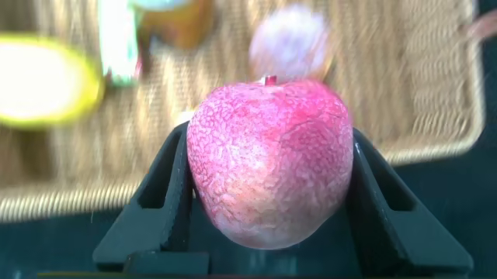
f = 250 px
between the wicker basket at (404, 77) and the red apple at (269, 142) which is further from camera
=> The wicker basket.
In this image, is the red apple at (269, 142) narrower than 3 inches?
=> Yes.
